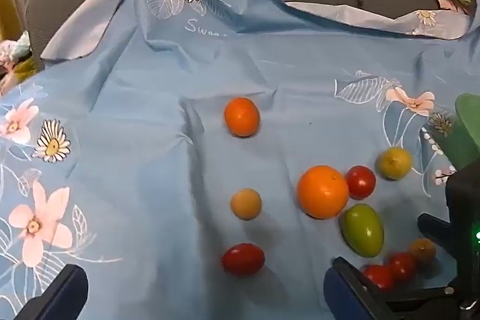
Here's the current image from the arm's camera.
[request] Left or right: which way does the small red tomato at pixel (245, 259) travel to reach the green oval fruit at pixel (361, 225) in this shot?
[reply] right
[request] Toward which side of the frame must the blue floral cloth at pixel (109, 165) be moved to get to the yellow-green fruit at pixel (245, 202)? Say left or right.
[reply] right
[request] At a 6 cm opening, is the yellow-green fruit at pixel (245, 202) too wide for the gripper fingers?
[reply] no
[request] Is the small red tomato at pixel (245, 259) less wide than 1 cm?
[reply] no
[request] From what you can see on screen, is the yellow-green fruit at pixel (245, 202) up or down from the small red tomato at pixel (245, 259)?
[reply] up
